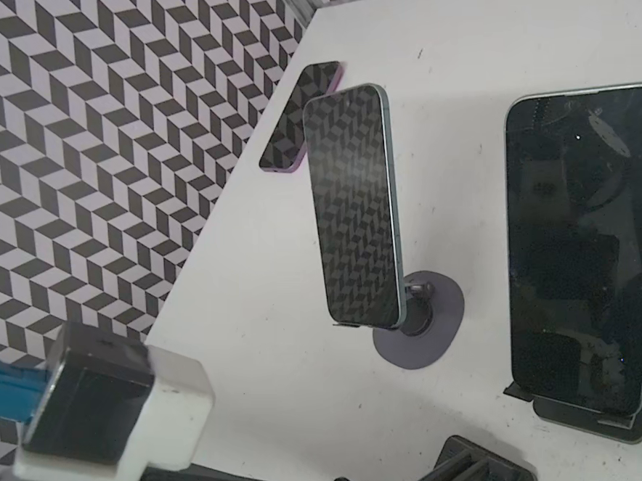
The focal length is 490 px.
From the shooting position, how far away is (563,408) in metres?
0.282

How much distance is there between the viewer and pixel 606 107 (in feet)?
0.637

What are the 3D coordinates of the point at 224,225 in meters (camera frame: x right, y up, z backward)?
(-0.114, 0.012, -0.646)

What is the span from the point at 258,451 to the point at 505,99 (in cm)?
38.0

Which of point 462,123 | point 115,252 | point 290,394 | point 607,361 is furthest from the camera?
point 115,252

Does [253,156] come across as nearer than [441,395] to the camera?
No

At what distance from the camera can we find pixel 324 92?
635 mm

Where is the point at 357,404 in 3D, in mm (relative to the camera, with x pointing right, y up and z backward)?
(32, -129, -388)

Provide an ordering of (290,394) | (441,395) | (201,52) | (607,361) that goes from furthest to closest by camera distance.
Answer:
(201,52) > (290,394) > (441,395) > (607,361)

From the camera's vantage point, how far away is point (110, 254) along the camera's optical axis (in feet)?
2.192

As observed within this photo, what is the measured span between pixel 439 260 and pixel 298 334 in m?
0.155

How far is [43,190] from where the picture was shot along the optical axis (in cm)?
61.9

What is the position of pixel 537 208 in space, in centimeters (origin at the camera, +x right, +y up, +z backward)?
(10.3, 1.4, -22.4)

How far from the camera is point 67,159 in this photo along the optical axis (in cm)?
63.4

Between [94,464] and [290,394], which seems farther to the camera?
[290,394]

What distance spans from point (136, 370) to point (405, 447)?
251mm

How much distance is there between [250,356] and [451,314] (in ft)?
0.730

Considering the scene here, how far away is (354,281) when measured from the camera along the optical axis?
343mm

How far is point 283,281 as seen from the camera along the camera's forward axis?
52.4cm

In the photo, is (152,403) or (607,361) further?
(607,361)

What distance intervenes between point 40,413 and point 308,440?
29.3cm

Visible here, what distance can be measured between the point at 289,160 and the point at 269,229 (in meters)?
0.087

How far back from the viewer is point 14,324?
601 millimetres
